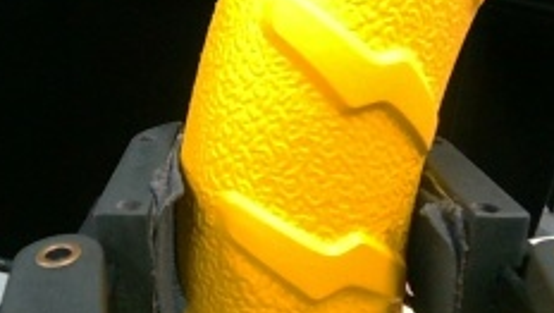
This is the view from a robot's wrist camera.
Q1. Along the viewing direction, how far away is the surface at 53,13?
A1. 980 millimeters

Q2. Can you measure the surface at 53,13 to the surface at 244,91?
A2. 1041 millimeters

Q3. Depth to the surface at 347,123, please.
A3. 72 millimeters

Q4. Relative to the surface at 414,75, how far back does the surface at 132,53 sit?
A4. 1015 millimeters

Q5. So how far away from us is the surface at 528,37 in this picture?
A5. 1290 millimeters

